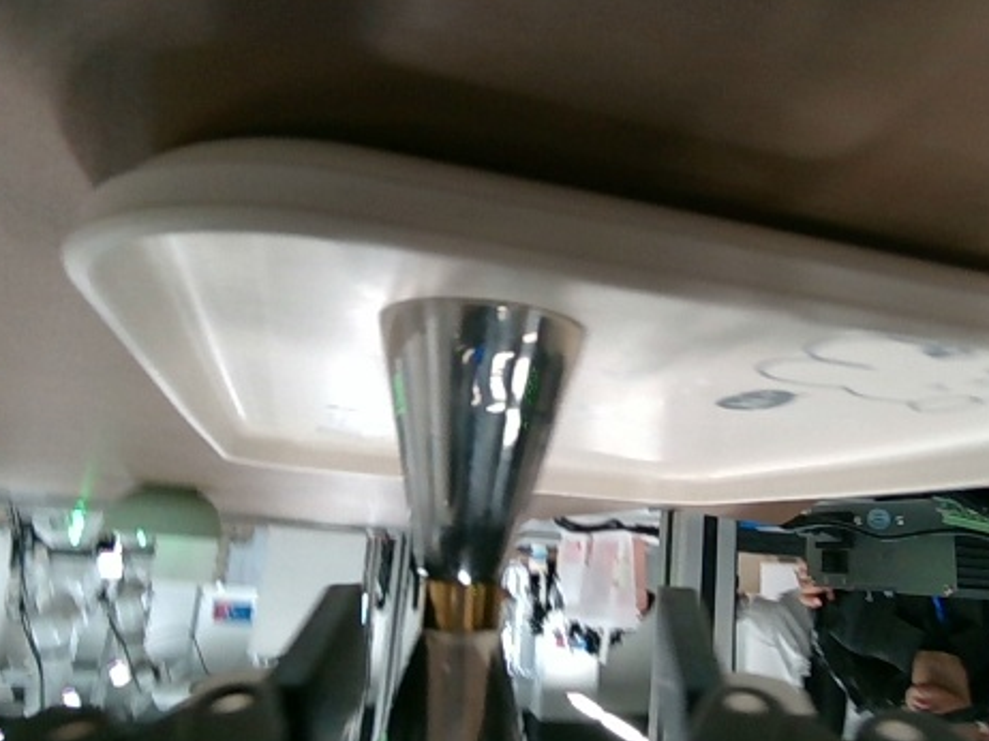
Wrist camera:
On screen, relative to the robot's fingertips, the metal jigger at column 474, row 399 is higher.
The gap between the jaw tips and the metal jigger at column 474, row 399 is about 6 cm.
